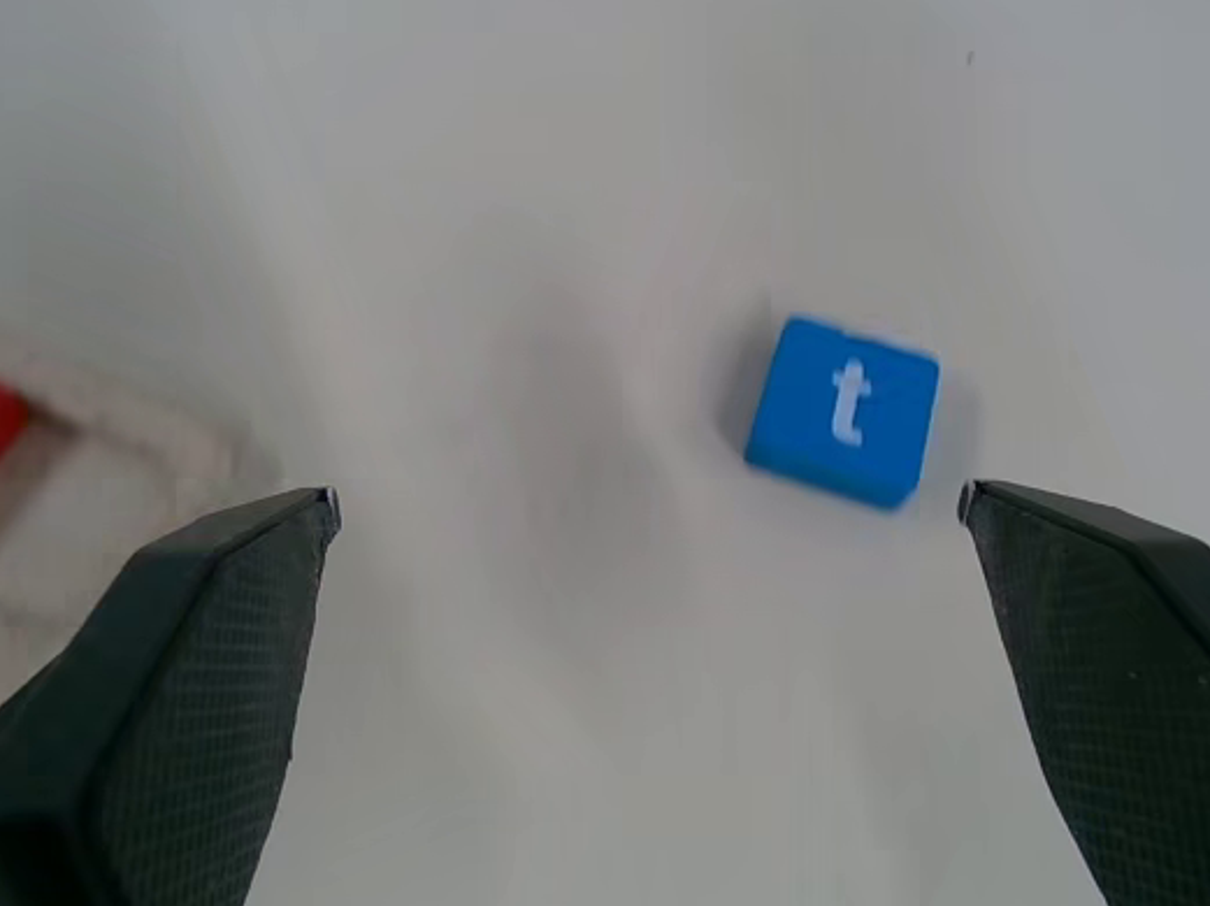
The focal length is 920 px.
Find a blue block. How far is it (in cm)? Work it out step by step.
Position in the image: (841, 423)
Edge pixels: (764, 387), (928, 439)
Apparent span = sqrt((928 - 764)**2 + (439 - 387)**2) = 172 px
True span ~ 3.1 cm
Distance = focal length * true span / apparent span = 920 * 3.1 / 172 = 16.6 cm
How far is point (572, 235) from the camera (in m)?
0.20
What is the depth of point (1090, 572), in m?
0.08
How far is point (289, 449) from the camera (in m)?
0.18
